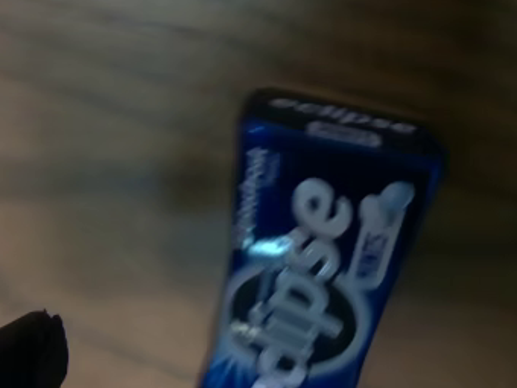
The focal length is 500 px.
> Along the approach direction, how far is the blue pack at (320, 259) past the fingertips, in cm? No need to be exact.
approx. 1 cm
